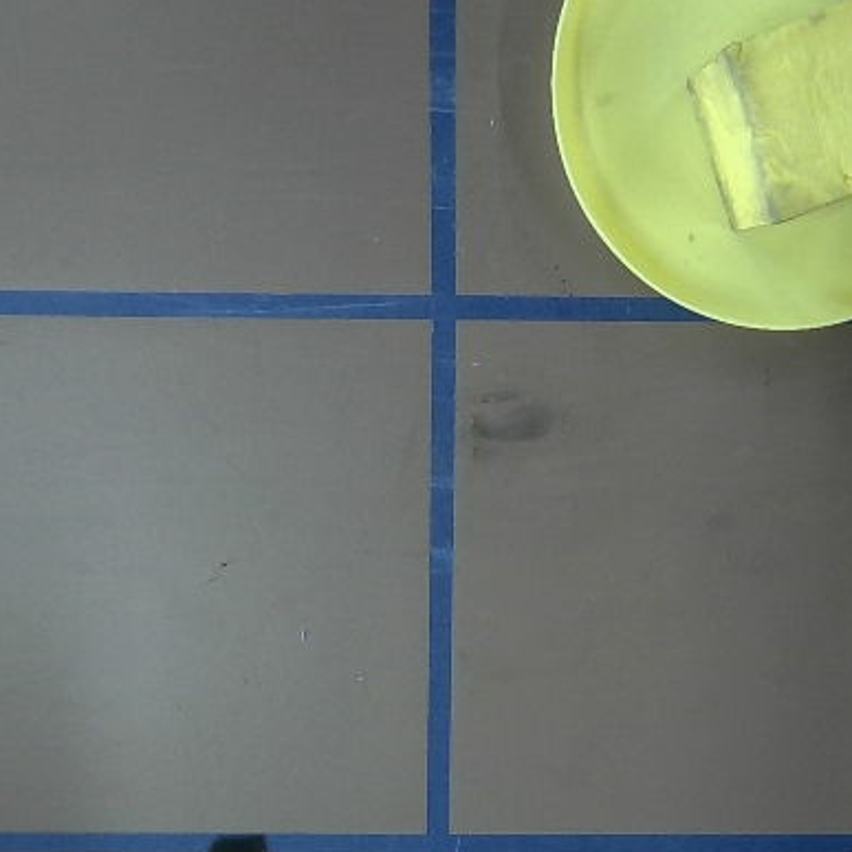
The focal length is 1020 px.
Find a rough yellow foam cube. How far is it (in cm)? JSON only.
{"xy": [806, 104], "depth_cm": 34.1}
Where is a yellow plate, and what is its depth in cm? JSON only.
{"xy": [650, 12], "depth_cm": 39.1}
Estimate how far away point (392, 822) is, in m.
0.454
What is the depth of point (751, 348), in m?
0.418
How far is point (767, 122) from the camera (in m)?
0.342
